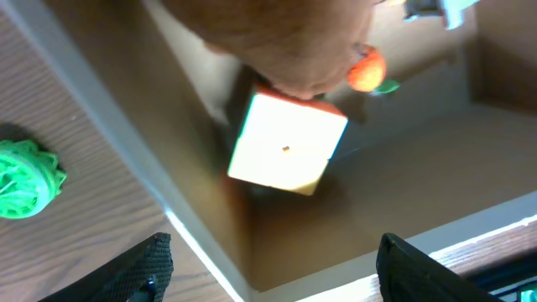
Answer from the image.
<question>Suppose a toss meant for the brown plush hit the green round toy instead. Did it go wide to the right or left of the target, as seen by the camera?
A: left B: right</question>
<answer>A</answer>
<question>If this photo were rotated 90 degrees counterclockwise, would the green round toy end up nearer the top or bottom?
A: top B: bottom</question>
<answer>B</answer>
<question>If the photo is revealed on screen with an upward wipe, which of the brown plush or the green round toy shows up first?
A: the brown plush B: the green round toy</question>
<answer>B</answer>
<question>By the rule that equal-sized things look smaller with distance, which of two equal-sized objects at these positions would seem largest, the brown plush or the green round toy?
A: the green round toy B: the brown plush</question>
<answer>B</answer>
